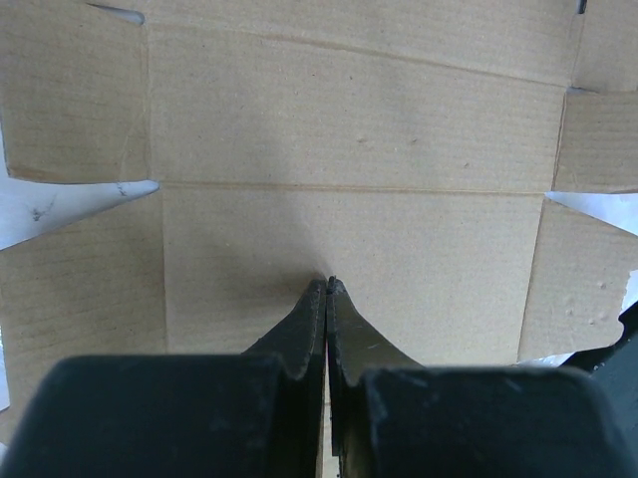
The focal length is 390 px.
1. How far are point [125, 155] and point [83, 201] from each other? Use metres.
0.019 metres.
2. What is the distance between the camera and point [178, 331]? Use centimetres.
13.5 centimetres.
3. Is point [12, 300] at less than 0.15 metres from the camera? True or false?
True.
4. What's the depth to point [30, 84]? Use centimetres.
10.4 centimetres.
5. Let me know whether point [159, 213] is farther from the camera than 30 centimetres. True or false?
False.
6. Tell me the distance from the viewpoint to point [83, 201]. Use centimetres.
11.6 centimetres.
